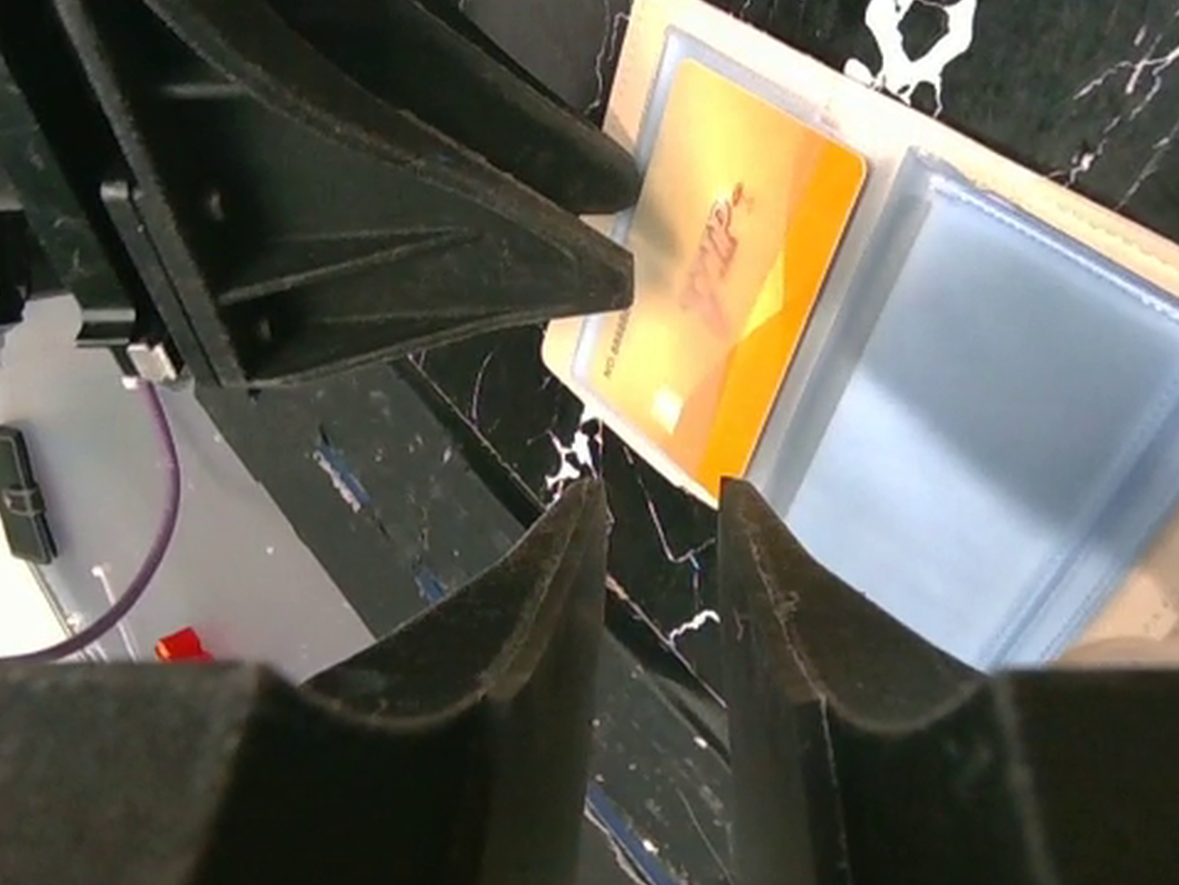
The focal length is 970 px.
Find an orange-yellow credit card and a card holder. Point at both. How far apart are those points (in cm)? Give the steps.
Orange-yellow credit card: at (748, 198), depth ≈ 20.1 cm
Card holder: at (1017, 403), depth ≈ 17.0 cm
Difference in the image plane ≈ 6.1 cm
Depth difference = 20.1 - 17.0 = 3.1 cm
Distance = √(difference in the image plane² + depth difference²) = √(6.1² + 3.1²) = 6.8 cm
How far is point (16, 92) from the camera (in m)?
0.142
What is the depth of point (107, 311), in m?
0.176
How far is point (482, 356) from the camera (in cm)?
29.4
